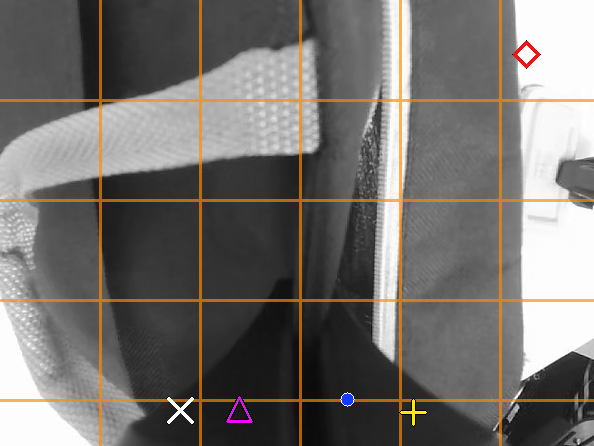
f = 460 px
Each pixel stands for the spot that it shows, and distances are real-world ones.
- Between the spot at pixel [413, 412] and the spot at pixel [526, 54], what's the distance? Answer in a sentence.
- My estimate is 47.7 cm.
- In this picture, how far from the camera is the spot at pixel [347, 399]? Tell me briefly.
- Looks like 6.6 cm.
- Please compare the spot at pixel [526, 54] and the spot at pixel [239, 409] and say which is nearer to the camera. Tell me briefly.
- Going with the spot at pixel [239, 409].
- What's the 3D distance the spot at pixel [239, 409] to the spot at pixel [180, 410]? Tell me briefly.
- Approximately 0.8 cm.
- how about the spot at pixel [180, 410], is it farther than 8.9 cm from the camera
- no
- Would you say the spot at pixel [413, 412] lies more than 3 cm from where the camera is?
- yes
